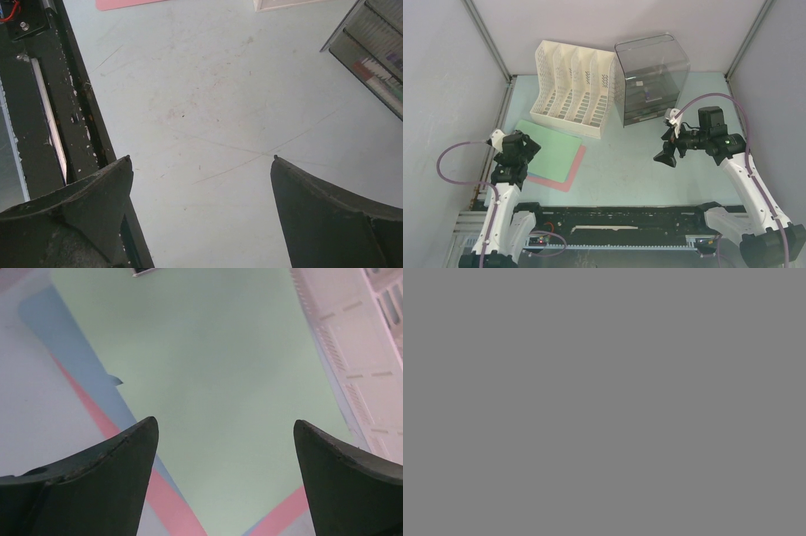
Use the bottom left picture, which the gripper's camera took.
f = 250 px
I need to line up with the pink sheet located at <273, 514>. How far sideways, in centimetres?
About 5.6 centimetres to the right.
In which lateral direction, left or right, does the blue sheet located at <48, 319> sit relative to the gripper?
Left, I think.
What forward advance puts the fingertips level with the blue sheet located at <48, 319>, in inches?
The blue sheet located at <48, 319>: 4.2 inches.
